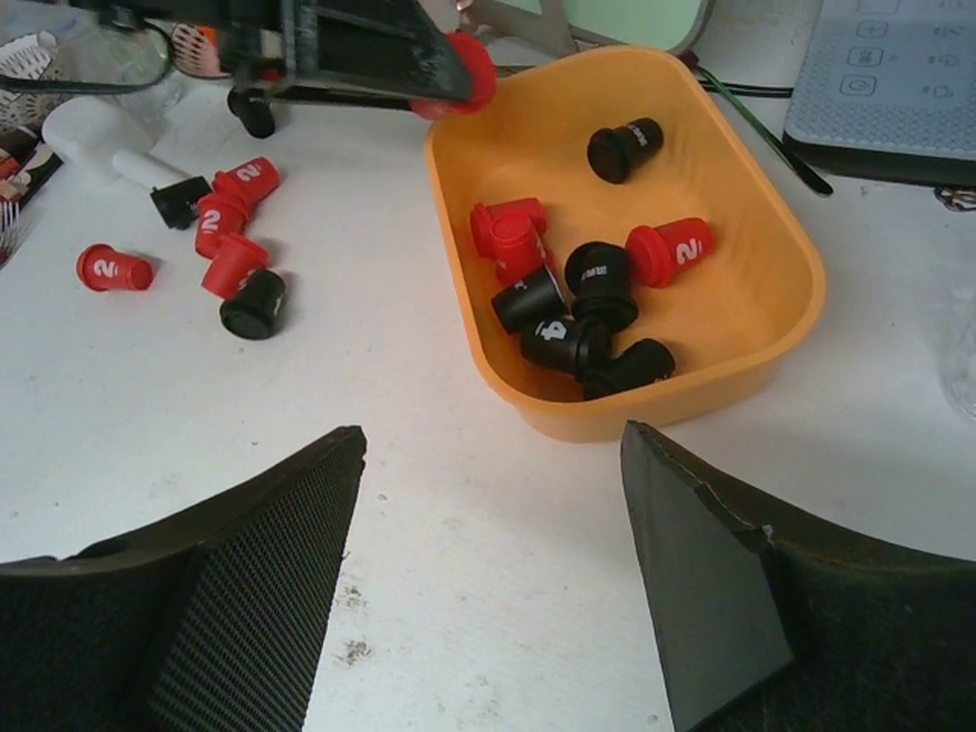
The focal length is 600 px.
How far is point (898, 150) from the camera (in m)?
0.309
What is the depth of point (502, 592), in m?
0.287
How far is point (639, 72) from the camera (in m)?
0.374
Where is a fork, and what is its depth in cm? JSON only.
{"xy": [8, 209], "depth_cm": 53.4}
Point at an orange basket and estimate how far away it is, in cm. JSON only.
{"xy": [737, 311], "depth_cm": 33.1}
